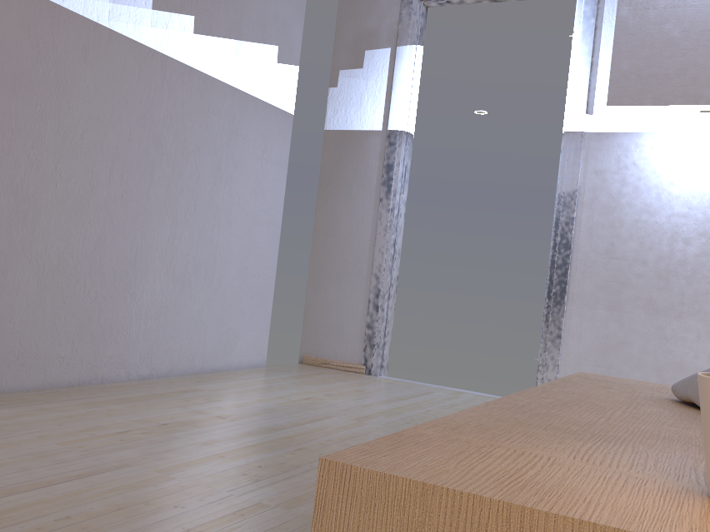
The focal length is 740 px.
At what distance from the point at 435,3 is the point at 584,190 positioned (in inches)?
51.9

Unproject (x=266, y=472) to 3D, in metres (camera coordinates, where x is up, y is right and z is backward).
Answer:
(-0.51, -0.22, -1.83)

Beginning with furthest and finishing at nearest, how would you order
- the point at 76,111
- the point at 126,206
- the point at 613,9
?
the point at 613,9 → the point at 126,206 → the point at 76,111

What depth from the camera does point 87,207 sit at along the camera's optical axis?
2699 millimetres

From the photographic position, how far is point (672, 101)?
10.2 ft

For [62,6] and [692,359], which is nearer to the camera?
[62,6]

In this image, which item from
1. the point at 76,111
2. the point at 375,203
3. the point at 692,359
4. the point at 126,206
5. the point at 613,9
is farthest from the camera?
the point at 375,203

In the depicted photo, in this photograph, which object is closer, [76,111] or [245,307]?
[76,111]

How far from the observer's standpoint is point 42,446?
6.08ft

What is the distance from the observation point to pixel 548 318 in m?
3.49

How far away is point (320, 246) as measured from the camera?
4.10 metres

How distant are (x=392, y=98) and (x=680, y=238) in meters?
1.62

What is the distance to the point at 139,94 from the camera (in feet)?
9.43

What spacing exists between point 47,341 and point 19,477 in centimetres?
108

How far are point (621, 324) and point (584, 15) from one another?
147 cm

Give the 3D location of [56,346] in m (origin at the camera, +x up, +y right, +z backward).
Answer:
(-0.29, -1.06, -2.63)

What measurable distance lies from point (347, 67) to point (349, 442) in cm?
246

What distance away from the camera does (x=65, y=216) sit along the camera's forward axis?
2.61 meters

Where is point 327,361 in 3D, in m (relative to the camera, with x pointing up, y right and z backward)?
(-0.52, -0.15, -4.01)

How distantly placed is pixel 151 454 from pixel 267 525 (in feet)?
1.85

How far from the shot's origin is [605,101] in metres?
3.44

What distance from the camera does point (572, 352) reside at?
11.3ft
